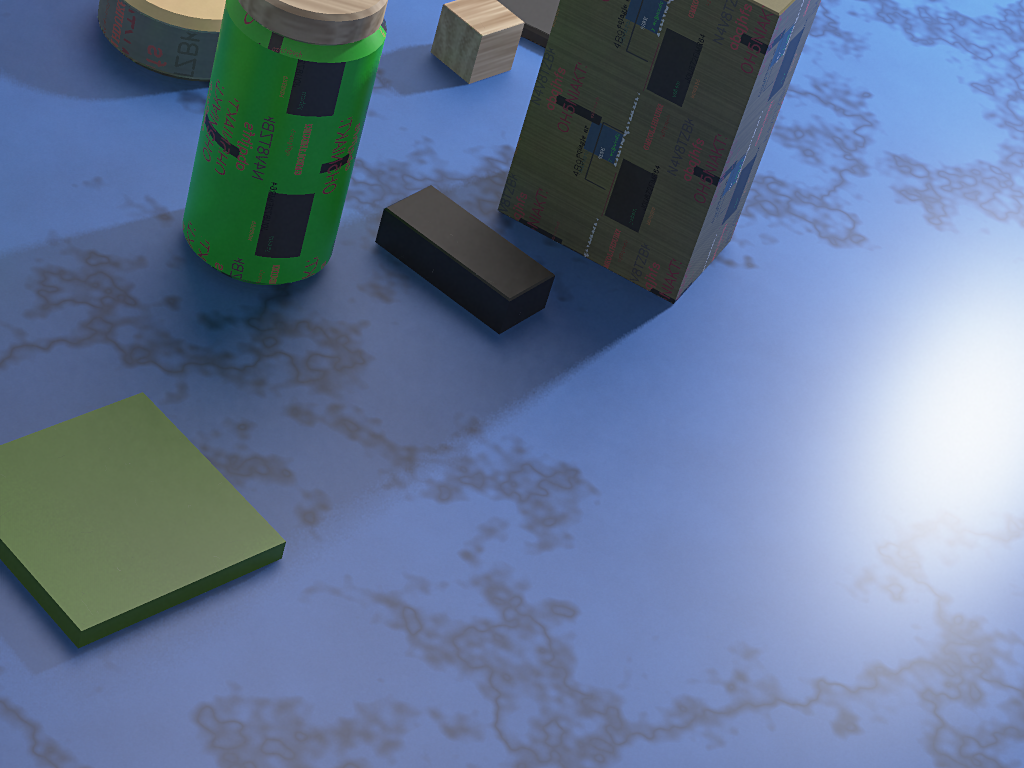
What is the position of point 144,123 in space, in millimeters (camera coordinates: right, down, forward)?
(-167, -118, 1134)

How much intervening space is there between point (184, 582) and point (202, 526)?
31mm

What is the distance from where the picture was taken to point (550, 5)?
1.279 meters

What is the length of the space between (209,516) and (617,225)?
0.268 m

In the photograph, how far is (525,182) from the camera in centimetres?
113.3

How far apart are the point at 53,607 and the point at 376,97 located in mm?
382

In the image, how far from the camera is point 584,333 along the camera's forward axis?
1.097 m

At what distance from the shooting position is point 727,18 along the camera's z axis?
104.0 cm

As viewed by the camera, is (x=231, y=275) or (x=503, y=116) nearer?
(x=231, y=275)

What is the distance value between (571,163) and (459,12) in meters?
0.138

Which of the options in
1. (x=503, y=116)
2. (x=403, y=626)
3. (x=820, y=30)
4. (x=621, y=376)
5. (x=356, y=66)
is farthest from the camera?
(x=820, y=30)

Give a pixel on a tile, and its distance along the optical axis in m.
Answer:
(122,519), 0.931 m

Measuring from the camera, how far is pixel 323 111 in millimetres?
1006

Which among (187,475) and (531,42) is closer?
(187,475)

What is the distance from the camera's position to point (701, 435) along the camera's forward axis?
3.489 ft

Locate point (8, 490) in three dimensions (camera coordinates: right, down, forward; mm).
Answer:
(-187, 40, 928)

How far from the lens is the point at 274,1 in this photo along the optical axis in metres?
0.978

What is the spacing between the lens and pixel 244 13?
99.4 cm
